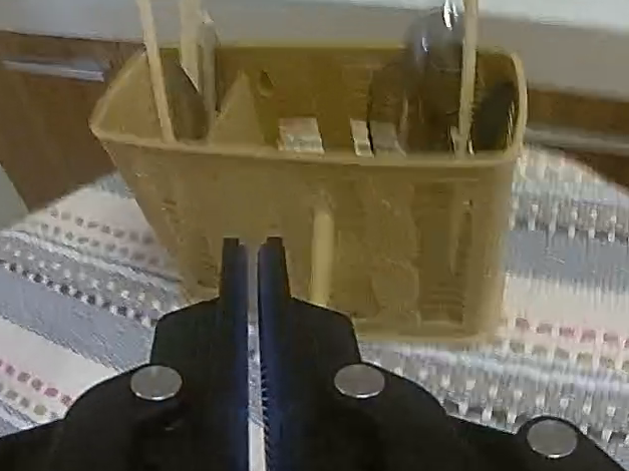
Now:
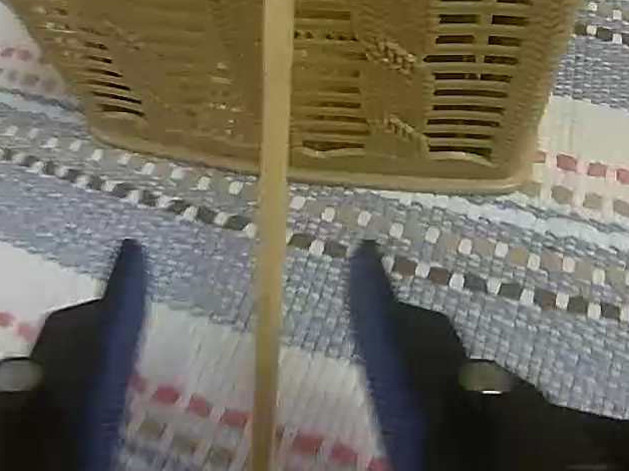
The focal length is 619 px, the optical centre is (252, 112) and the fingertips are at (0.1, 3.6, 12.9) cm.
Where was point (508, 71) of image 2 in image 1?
[465, 273]
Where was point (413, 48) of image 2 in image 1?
[405, 260]
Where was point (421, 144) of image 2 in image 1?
[415, 316]
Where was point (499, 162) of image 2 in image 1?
[468, 326]
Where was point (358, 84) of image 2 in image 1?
[372, 282]
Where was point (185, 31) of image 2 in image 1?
[262, 242]
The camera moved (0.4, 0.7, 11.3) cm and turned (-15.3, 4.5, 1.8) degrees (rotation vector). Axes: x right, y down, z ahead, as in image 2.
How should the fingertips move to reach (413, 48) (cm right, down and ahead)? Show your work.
Match in image 1: (405, 260)
Lens distortion: too large to triangulate
Depth ≈ 16.0 cm
Right of the camera = (x − centre x) × depth / focal length = (413 − 252) × 16.0 / 619 = 4.2 cm
Down from the camera = (y − centre y) × depth / focal length = (48 − 112) × 16.0 / 619 = -1.7 cm
From the fingertips = (right, down, depth) − fingertips = (4.2, -1.7, 16.0) − (0.1, 3.6, 12.9) = (4.1, -5.3, 3.1) cm
Would the fingertips close on that exact spot? no
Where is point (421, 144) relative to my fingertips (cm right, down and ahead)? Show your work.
Match in image 1: (415, 316)
Lens distortion: too large to triangulate
Depth ≈ 20.2 cm
Right of the camera ≈ 5.7 cm
Down from the camera ≈ 1.1 cm
From the fingertips = (right, down, depth) − fingertips = (5.7, 1.1, 20.2) − (0.1, 3.6, 12.9) = (5.6, -2.5, 7.3) cm
Would the fingertips close on that exact spot? no
